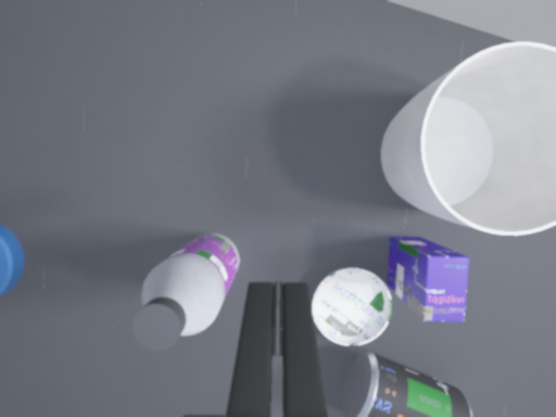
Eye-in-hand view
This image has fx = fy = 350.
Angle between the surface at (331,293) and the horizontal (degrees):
0
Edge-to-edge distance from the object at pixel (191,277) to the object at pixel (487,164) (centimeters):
17.5
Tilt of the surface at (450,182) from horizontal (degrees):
0
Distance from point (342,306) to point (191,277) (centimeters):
20.2
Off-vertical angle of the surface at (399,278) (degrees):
0
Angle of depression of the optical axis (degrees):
85
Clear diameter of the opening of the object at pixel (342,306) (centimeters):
8.2
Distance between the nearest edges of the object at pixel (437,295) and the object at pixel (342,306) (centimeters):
0.4
